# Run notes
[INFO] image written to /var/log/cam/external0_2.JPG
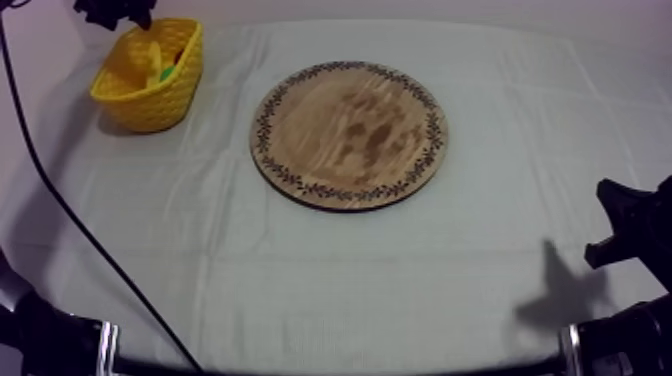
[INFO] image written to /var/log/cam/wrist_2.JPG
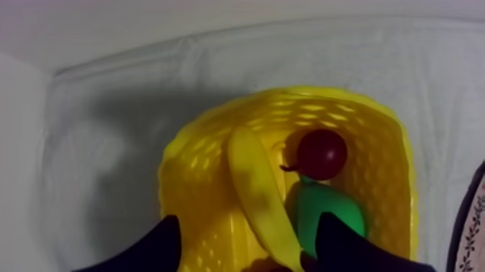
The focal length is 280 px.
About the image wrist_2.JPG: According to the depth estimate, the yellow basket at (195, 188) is 233 mm from the camera.
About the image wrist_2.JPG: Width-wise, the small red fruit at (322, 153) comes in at 51 mm.
